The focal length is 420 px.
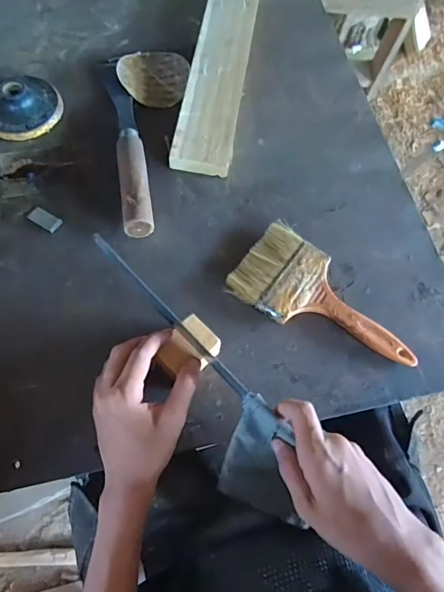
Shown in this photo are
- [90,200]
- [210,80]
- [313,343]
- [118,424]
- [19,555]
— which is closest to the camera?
[118,424]

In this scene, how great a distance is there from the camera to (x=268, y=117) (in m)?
0.528

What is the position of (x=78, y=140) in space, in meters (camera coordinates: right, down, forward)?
(-0.168, -0.182, 0.489)

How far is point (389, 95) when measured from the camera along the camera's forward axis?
163.6 cm

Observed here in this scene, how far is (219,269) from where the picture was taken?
434mm

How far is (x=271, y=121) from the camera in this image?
0.525 metres

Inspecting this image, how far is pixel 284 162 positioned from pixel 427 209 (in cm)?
114.6

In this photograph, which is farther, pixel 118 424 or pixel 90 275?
pixel 90 275

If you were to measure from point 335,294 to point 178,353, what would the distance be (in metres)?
0.177

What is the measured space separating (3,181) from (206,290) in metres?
0.257

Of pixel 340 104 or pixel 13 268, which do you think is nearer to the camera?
pixel 13 268

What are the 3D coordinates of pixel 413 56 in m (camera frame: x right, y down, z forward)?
(0.719, -0.902, 1.620)

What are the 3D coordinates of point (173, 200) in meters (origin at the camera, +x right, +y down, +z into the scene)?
(-0.054, -0.105, 0.465)

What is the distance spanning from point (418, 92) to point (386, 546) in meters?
1.786

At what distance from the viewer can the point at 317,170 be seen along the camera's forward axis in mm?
497

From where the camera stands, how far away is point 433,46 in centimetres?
165.9

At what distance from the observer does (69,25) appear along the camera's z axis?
21.99 inches

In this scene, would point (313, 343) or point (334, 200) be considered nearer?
point (313, 343)

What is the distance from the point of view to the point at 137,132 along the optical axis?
0.475 meters

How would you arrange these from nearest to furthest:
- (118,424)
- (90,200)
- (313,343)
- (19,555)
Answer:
(118,424)
(313,343)
(90,200)
(19,555)

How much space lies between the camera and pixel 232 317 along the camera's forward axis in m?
0.419

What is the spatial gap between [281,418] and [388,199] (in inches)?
11.56

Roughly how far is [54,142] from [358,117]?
36.6cm
